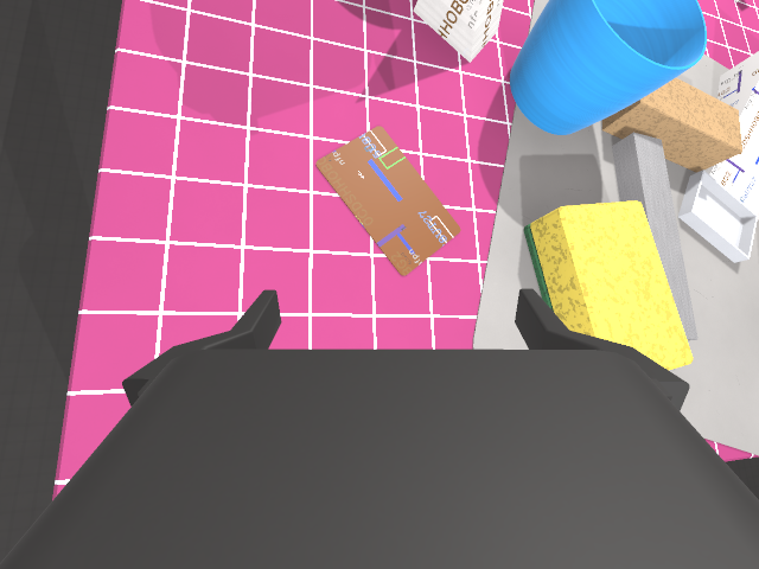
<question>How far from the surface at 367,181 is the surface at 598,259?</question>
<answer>14.6 centimetres.</answer>
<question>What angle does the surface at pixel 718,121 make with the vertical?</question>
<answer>90 deg.</answer>
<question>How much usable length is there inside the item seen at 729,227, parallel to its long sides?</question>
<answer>6.3 centimetres.</answer>
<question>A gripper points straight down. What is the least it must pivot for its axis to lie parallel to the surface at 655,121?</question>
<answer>0 deg.</answer>
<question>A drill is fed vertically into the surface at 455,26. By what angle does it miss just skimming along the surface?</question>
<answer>0 deg.</answer>
